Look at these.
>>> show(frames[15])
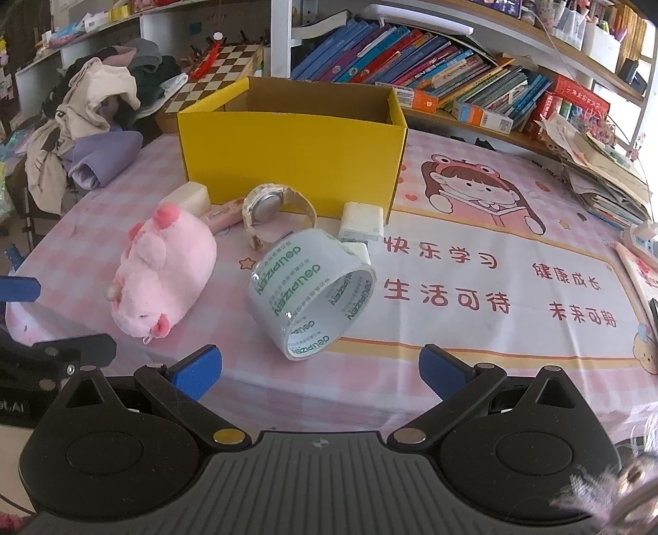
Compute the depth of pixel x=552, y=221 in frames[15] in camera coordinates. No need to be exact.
I'd estimate 0.39 meters.

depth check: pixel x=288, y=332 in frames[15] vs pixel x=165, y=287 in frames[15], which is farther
Pixel x=165, y=287 in frames[15] is the farther one.

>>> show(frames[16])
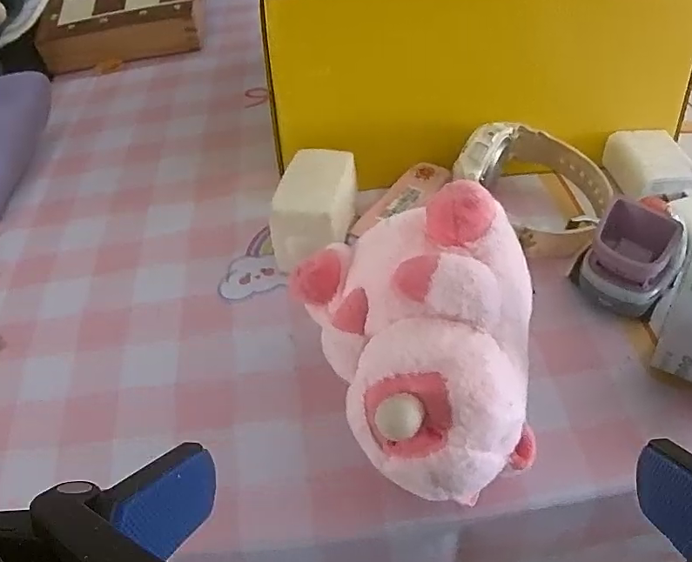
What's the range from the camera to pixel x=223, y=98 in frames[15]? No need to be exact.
Estimated at 0.36 meters.

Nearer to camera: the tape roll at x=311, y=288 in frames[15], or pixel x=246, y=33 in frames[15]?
The tape roll at x=311, y=288 in frames[15] is nearer.

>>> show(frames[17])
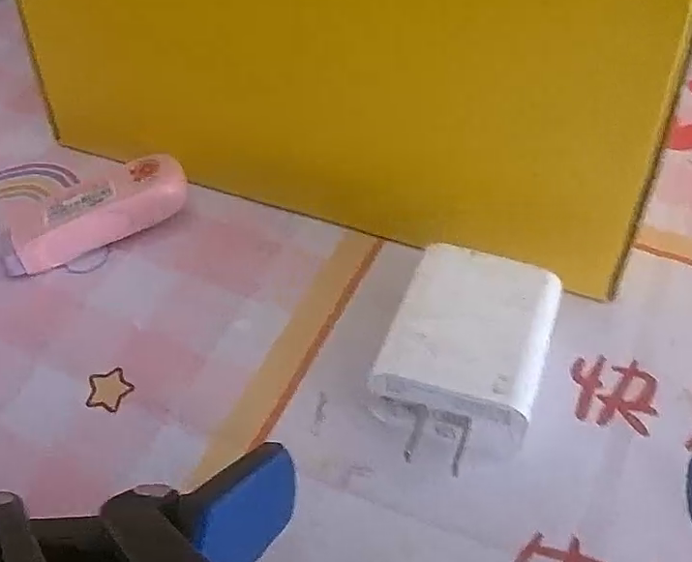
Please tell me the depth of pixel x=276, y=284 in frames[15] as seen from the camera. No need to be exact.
Roughly 0.18 meters from the viewpoint.

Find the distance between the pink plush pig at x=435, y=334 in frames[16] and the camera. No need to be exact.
0.20 meters from the camera.

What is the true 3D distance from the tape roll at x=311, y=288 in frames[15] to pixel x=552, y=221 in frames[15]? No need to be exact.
Just about 0.46 meters.

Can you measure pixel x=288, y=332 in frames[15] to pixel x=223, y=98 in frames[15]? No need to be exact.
Roughly 0.35 meters.

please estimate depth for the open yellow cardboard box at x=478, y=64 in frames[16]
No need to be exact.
The camera is 0.31 meters from the open yellow cardboard box at x=478, y=64 in frames[16].

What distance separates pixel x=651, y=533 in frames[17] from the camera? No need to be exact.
Close to 0.17 meters.

